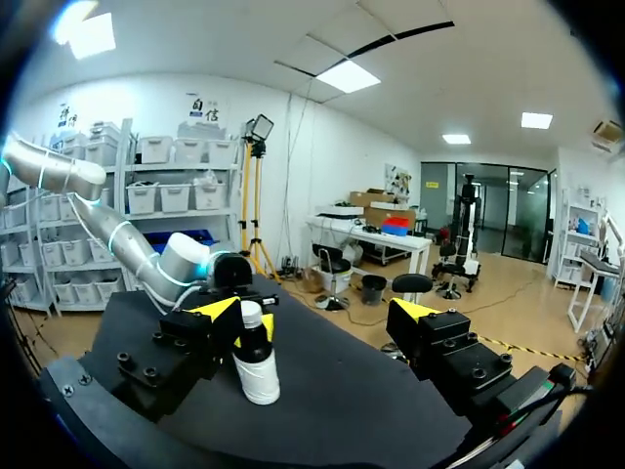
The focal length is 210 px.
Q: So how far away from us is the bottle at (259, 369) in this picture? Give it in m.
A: 0.24 m
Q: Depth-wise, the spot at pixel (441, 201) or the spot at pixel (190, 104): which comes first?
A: the spot at pixel (190, 104)
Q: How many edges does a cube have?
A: Twelve
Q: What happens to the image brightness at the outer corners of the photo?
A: It darkens to black
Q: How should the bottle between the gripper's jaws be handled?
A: Grip it gently around its sides and keep it upright so it doesn't tip or spill.
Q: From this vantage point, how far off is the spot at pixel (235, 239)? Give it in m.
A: 2.15 m
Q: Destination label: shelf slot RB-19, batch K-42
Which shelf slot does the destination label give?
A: The label gives shelf slot RB-19.
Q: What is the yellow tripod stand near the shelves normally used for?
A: Holding up a work light
